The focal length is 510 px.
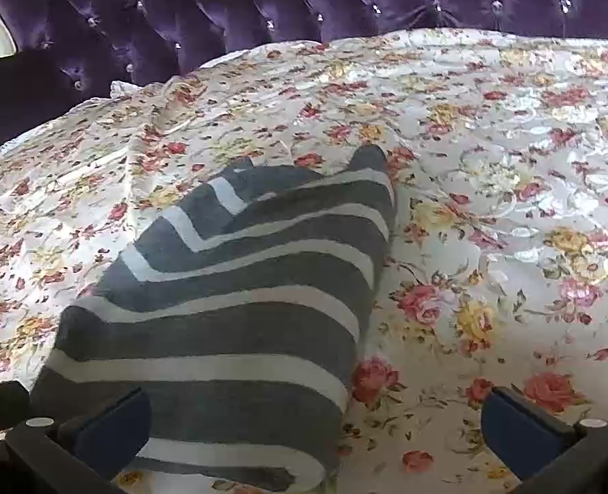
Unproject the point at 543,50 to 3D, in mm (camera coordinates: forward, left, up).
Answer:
(524, -279, 236)

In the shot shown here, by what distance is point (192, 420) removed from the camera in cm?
19.9

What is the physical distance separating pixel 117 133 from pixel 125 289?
42.8 centimetres

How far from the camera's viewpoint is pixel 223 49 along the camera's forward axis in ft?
2.83

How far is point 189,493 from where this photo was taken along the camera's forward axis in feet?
0.68

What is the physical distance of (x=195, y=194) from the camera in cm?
37.9

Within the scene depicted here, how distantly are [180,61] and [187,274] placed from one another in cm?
72.6

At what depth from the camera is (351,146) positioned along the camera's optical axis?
0.42 meters

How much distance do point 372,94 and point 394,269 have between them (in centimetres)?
30.2

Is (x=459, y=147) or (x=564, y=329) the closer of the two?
(x=564, y=329)

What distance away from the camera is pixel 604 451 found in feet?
0.24

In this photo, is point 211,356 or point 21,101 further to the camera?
point 21,101

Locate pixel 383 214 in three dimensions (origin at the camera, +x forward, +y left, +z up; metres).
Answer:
(0.292, -0.046, 0.019)

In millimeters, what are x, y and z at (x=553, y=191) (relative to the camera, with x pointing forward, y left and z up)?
(322, -172, 40)

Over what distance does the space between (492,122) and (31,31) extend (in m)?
0.88

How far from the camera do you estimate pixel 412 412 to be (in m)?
0.22

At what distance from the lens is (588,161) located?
338 mm

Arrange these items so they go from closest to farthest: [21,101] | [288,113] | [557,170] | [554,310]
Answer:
[554,310], [557,170], [288,113], [21,101]

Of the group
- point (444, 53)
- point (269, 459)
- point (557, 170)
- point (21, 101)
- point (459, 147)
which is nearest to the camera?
point (269, 459)

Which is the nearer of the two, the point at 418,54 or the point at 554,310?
the point at 554,310

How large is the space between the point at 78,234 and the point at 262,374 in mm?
328

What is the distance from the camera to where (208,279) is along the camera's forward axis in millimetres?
271
